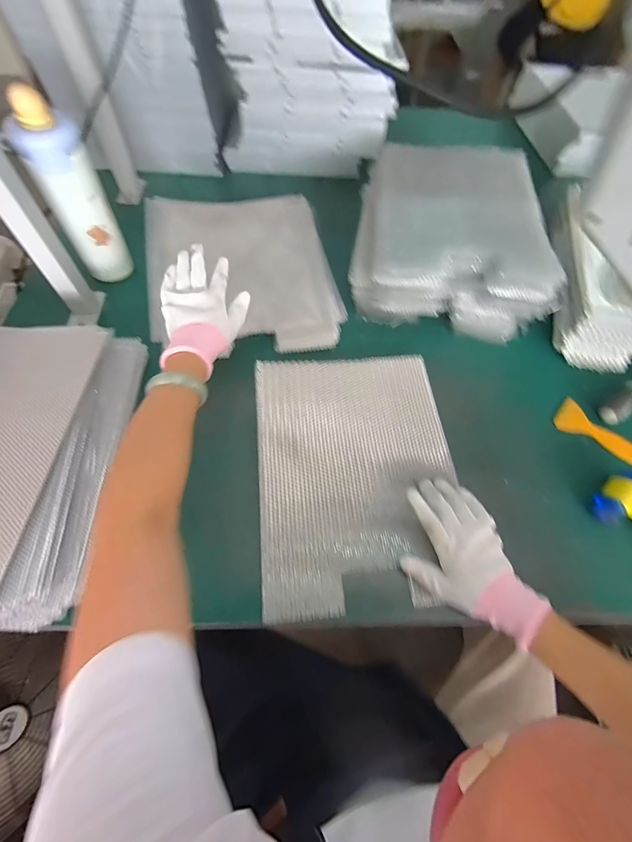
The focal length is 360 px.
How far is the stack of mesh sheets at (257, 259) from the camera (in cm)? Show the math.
Edge pixels: (148, 307), (345, 307)
Actual span ≈ 33.5 cm
Apparent span = 345 - 148 = 197 px
Depth = focal length × actual span / apparent span = 360 × 33.5 / 197 = 61.2 cm
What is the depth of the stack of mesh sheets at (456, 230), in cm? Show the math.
Edge pixels: (349, 274), (565, 274)
Actual span ≈ 35.0 cm
Apparent span = 565 - 349 = 216 px
Depth = focal length × actual span / apparent span = 360 × 35.0 / 216 = 58.3 cm
